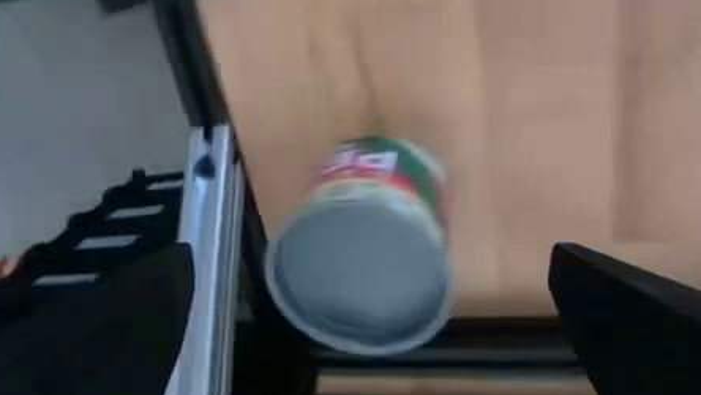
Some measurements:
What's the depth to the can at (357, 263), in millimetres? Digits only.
170
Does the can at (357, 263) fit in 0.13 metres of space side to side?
Yes.
